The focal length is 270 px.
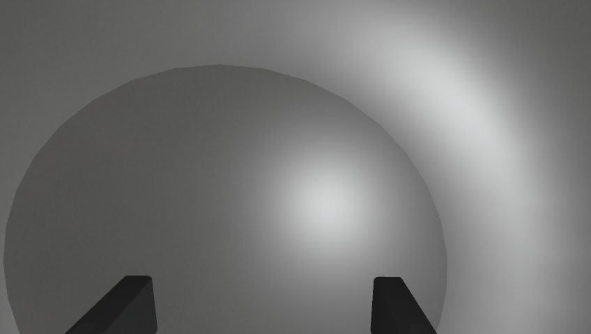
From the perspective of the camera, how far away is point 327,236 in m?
0.08

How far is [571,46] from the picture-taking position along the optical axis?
0.205ft

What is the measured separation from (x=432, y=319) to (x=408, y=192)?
0.04 m

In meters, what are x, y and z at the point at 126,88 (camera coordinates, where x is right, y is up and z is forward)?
(-0.046, 0.021, 0.073)

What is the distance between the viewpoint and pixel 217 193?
0.08 metres

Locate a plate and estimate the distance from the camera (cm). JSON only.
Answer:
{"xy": [297, 162], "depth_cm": 7.8}

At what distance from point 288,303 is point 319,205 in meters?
0.03

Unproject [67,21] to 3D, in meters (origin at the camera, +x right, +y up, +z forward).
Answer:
(-0.054, 0.035, 0.065)

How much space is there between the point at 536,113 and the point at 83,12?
11.3 centimetres

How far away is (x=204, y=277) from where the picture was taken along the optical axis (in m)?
0.08

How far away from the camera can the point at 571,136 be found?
0.07 metres

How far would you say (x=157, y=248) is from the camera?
0.270ft

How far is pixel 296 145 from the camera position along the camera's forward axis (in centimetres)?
7.7

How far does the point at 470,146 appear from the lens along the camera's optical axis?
74 millimetres
